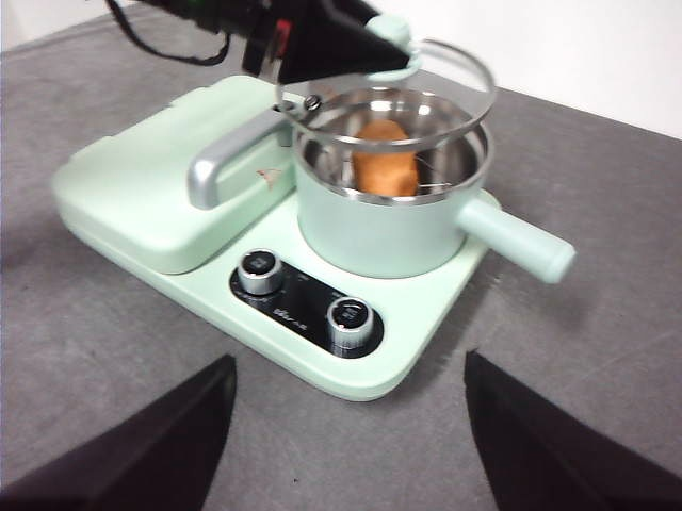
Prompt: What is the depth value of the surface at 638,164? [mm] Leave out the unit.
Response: 599

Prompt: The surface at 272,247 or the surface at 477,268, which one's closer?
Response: surface at 272,247

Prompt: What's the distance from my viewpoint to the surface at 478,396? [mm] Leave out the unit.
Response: 109

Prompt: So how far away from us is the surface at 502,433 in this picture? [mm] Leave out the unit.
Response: 97

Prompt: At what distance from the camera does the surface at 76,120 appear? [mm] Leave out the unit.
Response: 631

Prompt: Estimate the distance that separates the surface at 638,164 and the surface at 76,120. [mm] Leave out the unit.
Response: 719

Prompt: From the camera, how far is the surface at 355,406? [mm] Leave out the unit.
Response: 372

